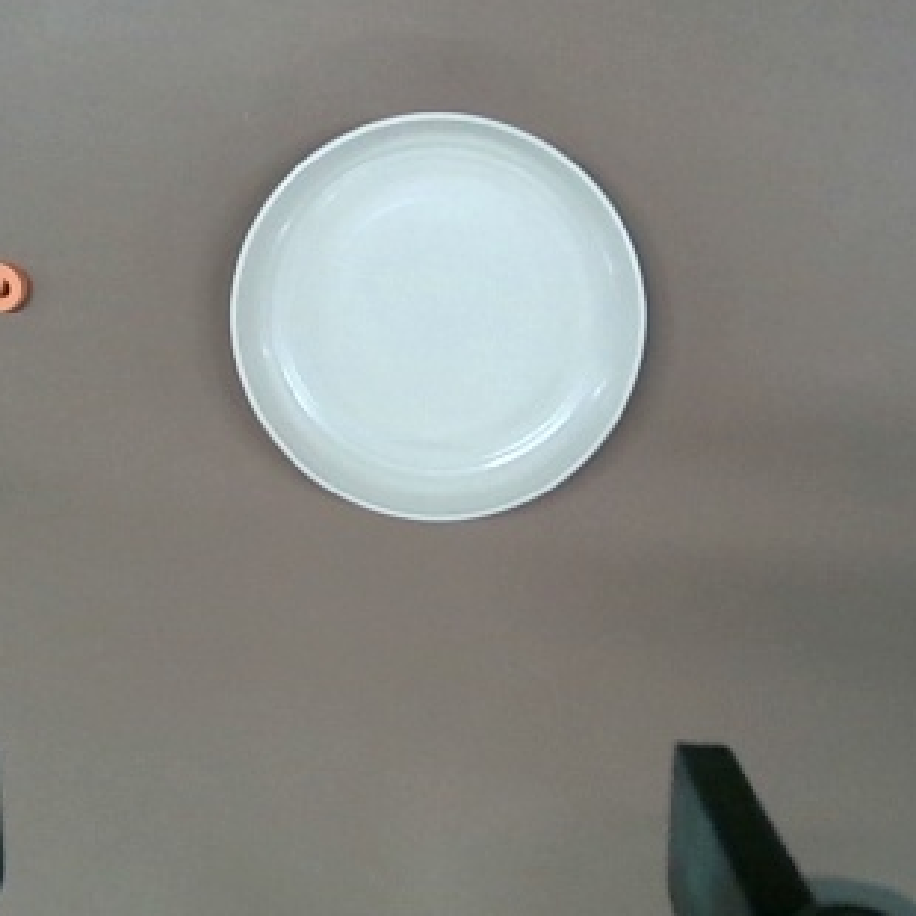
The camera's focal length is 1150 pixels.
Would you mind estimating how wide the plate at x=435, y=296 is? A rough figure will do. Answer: 0.20 m
